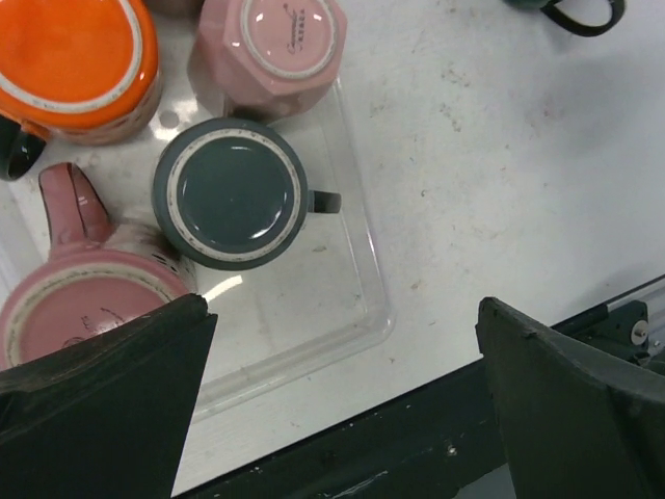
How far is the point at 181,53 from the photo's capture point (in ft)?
1.003

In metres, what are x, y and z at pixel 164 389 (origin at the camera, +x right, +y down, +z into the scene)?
(-0.043, 0.036, 0.117)

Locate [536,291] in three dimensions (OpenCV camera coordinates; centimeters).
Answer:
(20.9, 4.3, 44.6)

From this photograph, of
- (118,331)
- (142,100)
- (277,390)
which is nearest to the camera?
(118,331)

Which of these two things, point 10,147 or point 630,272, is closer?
point 10,147

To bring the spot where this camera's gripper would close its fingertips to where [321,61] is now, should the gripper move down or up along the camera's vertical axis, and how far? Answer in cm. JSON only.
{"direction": "up", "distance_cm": 11.2}

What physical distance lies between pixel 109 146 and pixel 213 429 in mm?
224

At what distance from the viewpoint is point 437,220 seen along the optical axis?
39.3 cm

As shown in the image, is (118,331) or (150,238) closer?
(118,331)

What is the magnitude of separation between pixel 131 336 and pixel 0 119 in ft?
0.571

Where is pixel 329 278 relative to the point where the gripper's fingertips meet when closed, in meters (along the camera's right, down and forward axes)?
(-0.005, 0.005, 0.220)

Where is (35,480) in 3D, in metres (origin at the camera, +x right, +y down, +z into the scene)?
(-0.047, 0.037, 0.073)

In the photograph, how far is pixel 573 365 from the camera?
8.4 centimetres

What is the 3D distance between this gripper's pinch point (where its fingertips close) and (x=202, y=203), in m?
0.123

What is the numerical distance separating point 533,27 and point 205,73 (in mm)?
302

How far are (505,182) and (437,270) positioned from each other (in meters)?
0.105

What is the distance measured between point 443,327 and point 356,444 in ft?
0.433

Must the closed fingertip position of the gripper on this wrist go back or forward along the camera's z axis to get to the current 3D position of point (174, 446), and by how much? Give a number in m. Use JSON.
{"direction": "back", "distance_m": 0.027}

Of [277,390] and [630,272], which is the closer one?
[277,390]

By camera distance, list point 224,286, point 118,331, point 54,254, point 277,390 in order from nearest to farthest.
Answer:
1. point 118,331
2. point 54,254
3. point 224,286
4. point 277,390

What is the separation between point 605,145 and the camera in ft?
1.456

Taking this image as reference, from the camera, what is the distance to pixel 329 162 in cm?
35.2

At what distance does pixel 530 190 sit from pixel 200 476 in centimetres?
38.5

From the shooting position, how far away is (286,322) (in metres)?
0.363

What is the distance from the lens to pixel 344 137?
353 millimetres

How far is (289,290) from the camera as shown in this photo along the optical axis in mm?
359

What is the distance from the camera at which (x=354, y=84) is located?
0.348 metres
